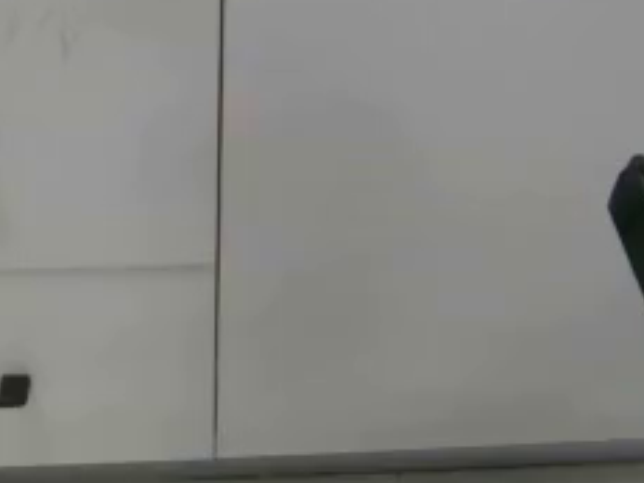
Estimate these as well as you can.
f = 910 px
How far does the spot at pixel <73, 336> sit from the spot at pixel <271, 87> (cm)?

about 23.3 cm

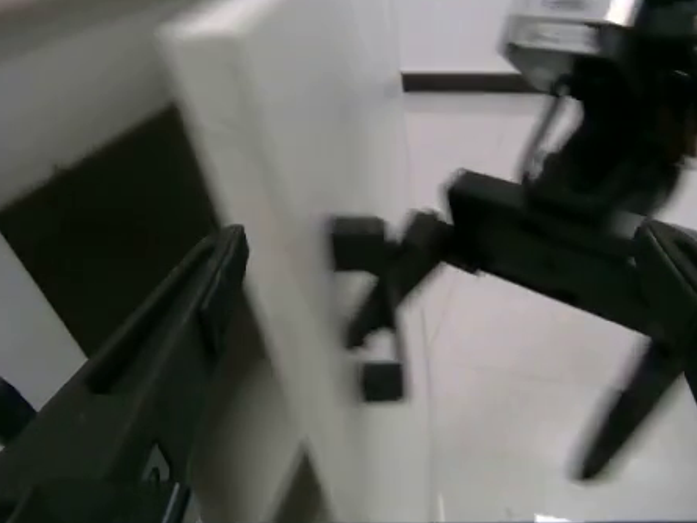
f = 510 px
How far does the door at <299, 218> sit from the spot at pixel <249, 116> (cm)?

about 3.8 cm

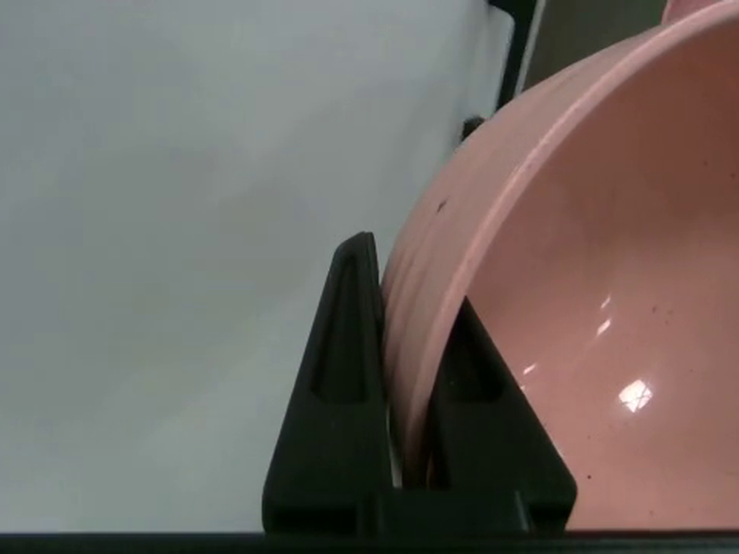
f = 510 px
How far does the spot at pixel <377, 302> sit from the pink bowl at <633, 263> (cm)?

about 10.0 cm

